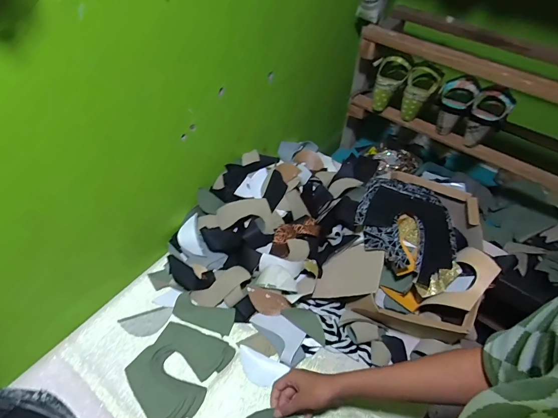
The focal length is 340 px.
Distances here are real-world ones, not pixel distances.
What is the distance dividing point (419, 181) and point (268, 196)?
0.355 metres

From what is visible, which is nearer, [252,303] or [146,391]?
[146,391]

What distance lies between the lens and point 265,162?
2.729 ft

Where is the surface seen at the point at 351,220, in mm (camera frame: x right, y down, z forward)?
(161, 26, 746)

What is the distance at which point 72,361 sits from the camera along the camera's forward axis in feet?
2.077

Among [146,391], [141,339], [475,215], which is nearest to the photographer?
[146,391]

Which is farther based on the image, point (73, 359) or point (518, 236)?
point (518, 236)

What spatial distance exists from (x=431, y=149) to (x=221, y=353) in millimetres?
1087

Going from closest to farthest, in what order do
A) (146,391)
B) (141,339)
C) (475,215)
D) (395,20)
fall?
(146,391), (141,339), (475,215), (395,20)

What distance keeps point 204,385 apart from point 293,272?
10.55 inches

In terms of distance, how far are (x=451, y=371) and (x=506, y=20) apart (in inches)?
39.35

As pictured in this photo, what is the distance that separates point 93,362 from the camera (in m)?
0.633

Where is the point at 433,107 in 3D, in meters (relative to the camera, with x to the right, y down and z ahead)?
(0.515, -0.340, 1.118)

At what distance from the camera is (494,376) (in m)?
0.384

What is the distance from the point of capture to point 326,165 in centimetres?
90.1

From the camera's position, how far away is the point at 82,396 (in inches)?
23.49

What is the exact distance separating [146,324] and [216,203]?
297mm

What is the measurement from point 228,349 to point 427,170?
33.11 inches

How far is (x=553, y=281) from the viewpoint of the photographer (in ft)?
2.919

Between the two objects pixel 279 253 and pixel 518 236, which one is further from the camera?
pixel 518 236

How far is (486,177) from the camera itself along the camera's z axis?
1.206 m

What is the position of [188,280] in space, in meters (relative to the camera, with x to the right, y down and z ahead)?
(-0.194, 0.154, 0.718)

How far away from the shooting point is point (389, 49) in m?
0.865
